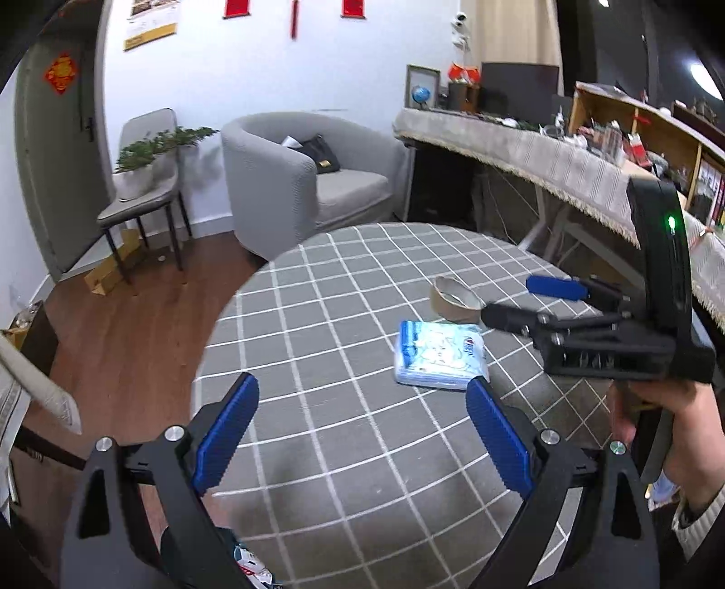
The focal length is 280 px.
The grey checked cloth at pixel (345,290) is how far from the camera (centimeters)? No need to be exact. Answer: 29 centimeters or so.
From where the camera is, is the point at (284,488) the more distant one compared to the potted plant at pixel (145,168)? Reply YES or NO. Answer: NO
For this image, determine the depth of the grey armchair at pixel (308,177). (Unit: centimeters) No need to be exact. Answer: The grey armchair at pixel (308,177) sits about 78 centimeters away.
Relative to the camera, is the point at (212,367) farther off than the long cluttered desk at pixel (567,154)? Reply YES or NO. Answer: NO
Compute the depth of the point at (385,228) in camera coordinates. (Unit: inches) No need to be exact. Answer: I'd estimate 16 inches.
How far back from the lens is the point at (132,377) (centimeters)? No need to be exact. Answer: The camera is 71 centimeters from the point at (132,377).
